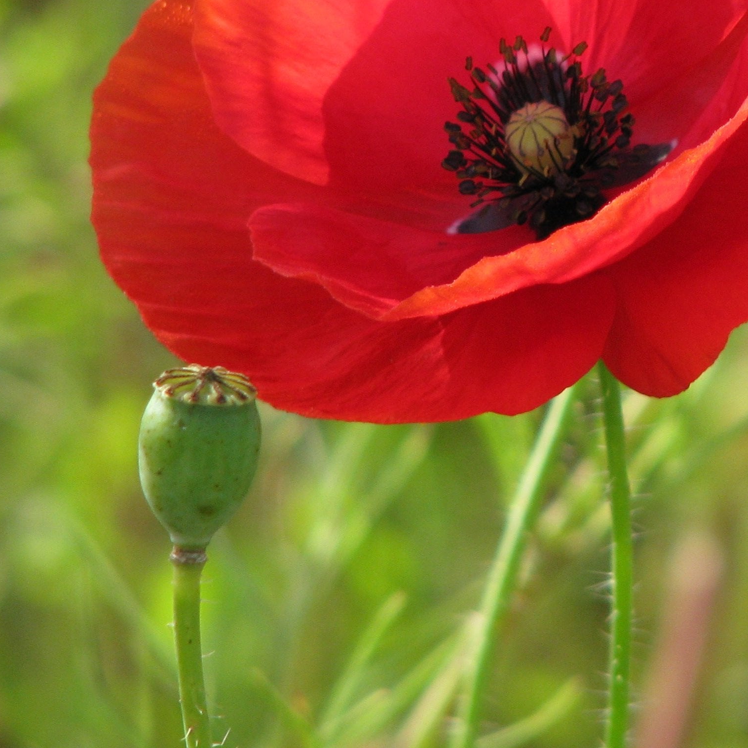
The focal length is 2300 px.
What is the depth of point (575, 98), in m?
0.22
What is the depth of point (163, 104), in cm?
20.1
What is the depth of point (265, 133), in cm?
20.0
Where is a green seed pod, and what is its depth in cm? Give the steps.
Position in the image: (198, 451)
Opposite edges: (186, 550), (207, 366)
Size in pixels = √((207 − 186)² + (550 − 366)²) = 185 px
Real size ≈ 1.4 cm
Distance from the camera = focal length × real size ÷ size in pixels = 2300 × 1.4 ÷ 185 = 17.4 cm
